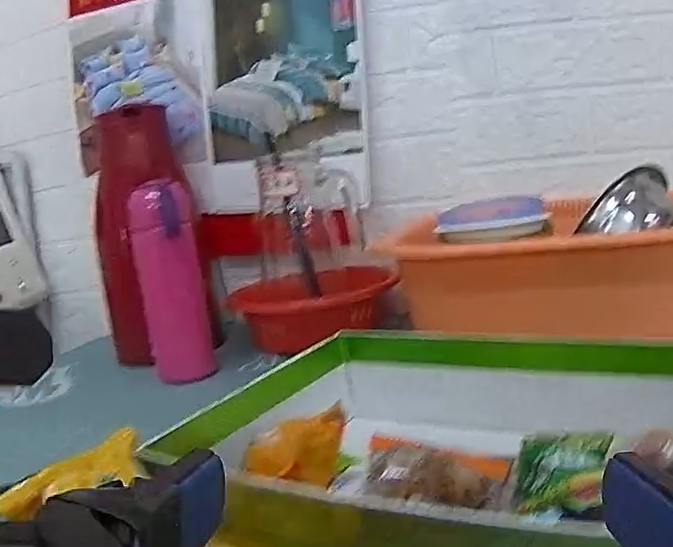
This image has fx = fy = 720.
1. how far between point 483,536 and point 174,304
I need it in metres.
Approximately 0.486 metres.
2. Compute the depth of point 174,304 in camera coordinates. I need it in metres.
The camera is 0.679 metres from point 174,304.
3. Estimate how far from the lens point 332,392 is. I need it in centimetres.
Looks like 50.7 centimetres.
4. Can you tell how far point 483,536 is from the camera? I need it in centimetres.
The camera is 24.5 centimetres from point 483,536.
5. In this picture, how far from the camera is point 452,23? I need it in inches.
Somewhere near 29.4 inches.
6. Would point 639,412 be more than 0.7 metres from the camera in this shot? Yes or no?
no
